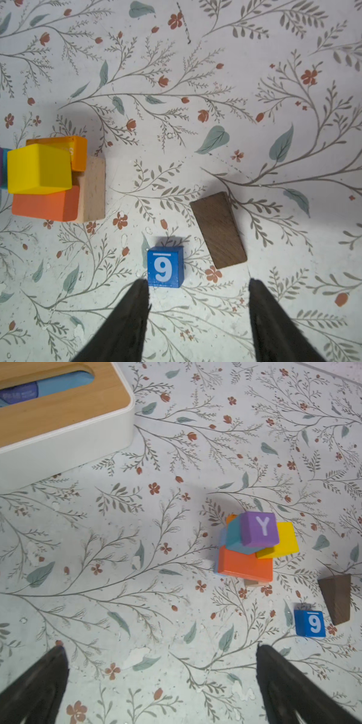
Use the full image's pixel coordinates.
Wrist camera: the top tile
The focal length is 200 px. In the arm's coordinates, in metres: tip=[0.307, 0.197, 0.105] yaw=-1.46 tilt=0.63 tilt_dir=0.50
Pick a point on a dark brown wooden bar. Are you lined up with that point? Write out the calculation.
Dark brown wooden bar: at (218, 230)
Where the gripper would land, going straight down: (222, 249)
Error right in the image: about -0.003 m
Error up in the image: about 0.015 m
Image right, in the arm's axes = (cos(yaw), sin(yaw)) = (cos(-1.46), sin(-1.46)) = (0.111, -0.994)
Image up, in the arm's axes = (-sin(yaw), cos(yaw)) = (0.994, 0.111)
Move = error right * image right + error up * image up = -0.003 * (0.111, -0.994) + 0.015 * (0.994, 0.111) = (0.015, 0.005) m
Goal = tip + move = (0.307, 0.197) + (0.015, 0.005) = (0.322, 0.202) m
Distance to move = sqrt(0.015^2 + 0.005^2) = 0.016 m
Lined up (within 0.02 m)? 0.016 < 0.02, so yes
